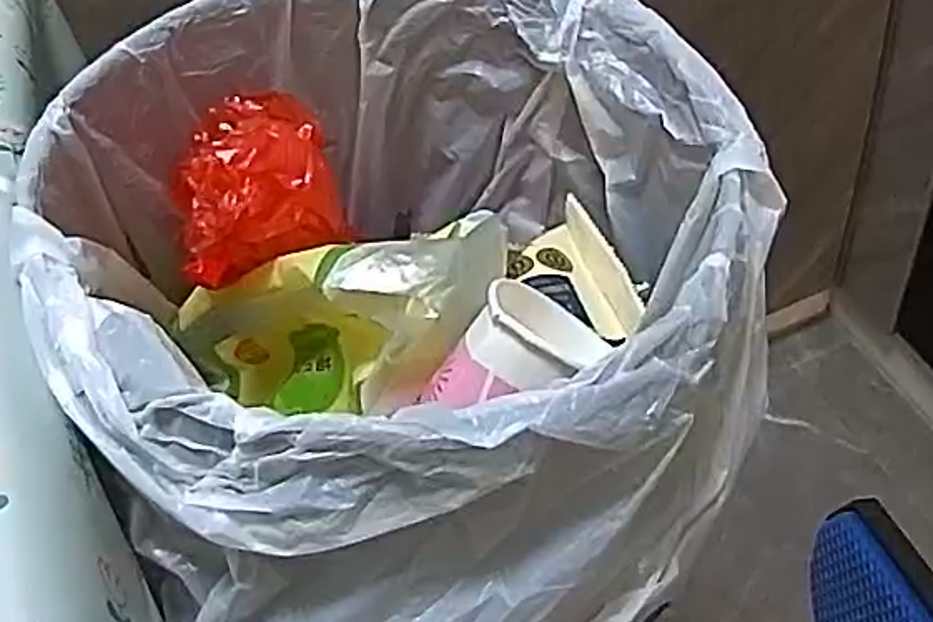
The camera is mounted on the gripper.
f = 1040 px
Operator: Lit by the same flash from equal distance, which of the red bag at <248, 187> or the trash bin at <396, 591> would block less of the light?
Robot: the red bag
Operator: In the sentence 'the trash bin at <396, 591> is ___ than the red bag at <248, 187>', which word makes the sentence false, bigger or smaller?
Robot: smaller
